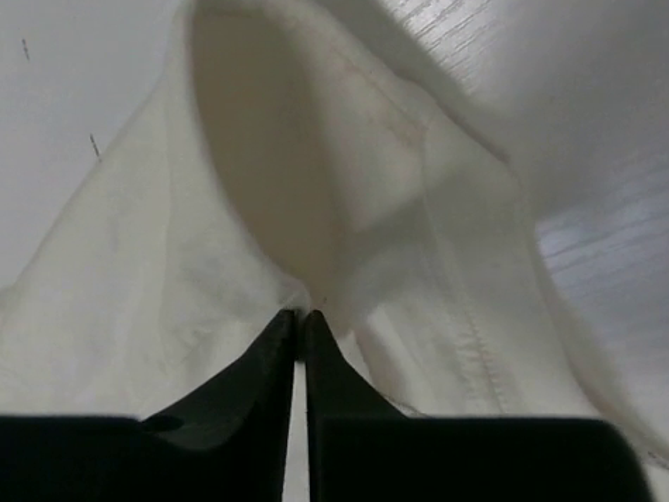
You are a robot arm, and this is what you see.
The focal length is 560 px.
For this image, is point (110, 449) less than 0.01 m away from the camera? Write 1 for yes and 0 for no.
0
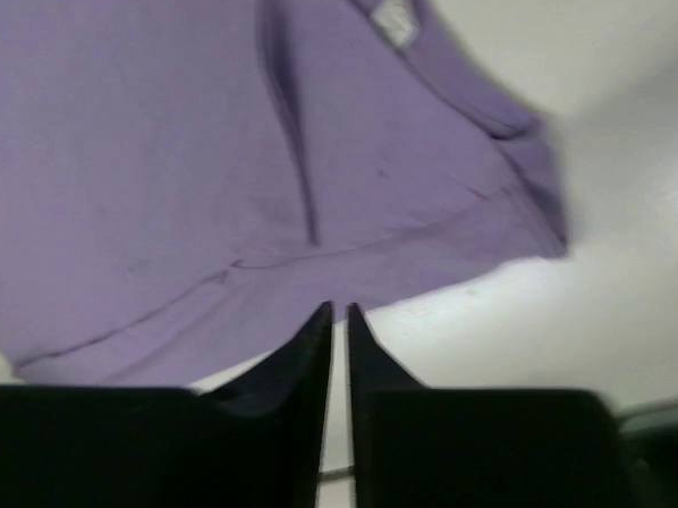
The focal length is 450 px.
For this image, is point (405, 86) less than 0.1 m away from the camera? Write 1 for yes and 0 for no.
0
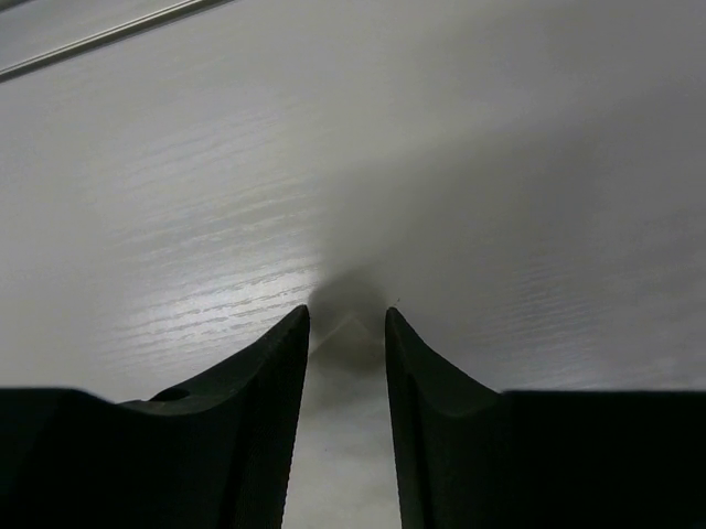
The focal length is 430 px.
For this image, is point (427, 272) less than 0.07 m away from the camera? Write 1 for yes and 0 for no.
0
